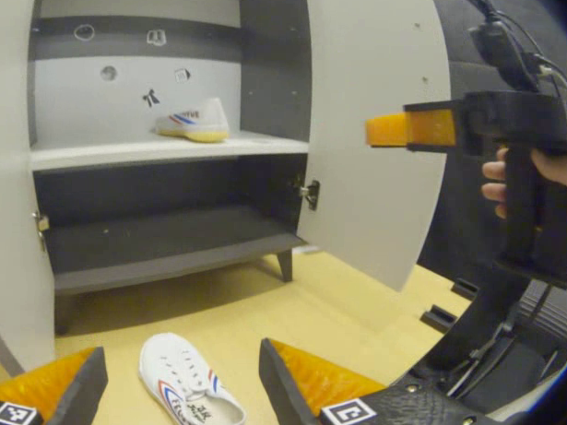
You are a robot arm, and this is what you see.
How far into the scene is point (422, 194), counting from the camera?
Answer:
approximately 402 mm
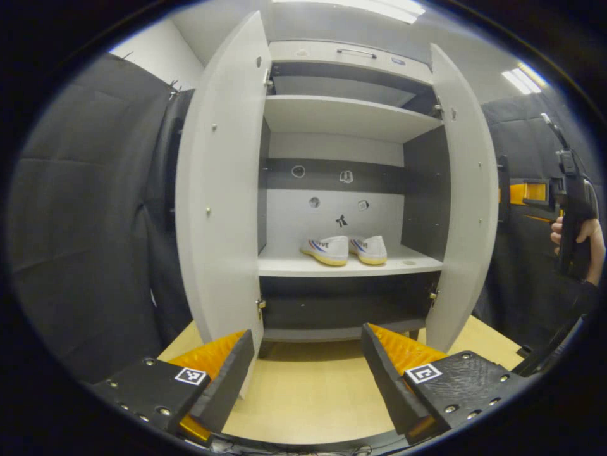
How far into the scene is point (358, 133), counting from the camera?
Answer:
approximately 641 mm
